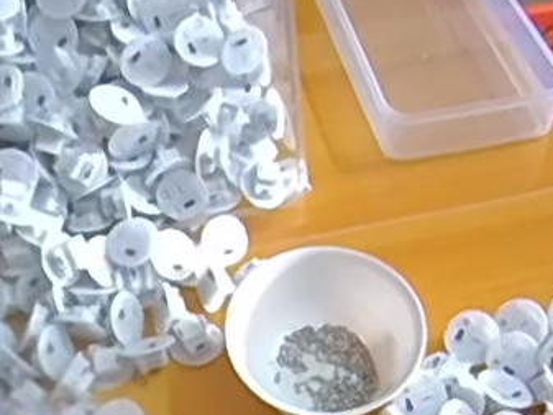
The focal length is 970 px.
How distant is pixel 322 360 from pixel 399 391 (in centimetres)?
5.5

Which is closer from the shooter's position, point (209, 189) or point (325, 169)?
point (209, 189)

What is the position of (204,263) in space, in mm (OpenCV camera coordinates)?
(-47, 37, 637)

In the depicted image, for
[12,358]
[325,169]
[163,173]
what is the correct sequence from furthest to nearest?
[325,169] → [163,173] → [12,358]

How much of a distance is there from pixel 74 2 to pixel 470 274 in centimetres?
32.7

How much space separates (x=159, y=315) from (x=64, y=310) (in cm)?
5.9

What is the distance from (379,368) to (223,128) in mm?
194

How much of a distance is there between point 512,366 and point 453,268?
0.115 meters

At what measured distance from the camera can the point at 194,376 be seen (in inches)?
23.47

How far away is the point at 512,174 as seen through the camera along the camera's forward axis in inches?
30.12

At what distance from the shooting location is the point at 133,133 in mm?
634

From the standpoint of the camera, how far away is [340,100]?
787 millimetres

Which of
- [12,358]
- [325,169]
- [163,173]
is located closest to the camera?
[12,358]

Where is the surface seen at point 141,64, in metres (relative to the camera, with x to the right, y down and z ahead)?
(-0.086, -0.091, 0.626)

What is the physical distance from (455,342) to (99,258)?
228mm

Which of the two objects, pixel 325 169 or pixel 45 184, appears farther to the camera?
pixel 325 169

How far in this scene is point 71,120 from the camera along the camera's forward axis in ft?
2.021

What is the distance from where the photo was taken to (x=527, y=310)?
0.603m

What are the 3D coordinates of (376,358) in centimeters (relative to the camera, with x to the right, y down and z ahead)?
(6.1, 9.2, 59.0)

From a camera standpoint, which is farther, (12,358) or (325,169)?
(325,169)

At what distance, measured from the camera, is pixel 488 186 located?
77.3cm

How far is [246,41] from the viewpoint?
0.633 metres

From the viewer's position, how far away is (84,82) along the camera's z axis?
636 millimetres
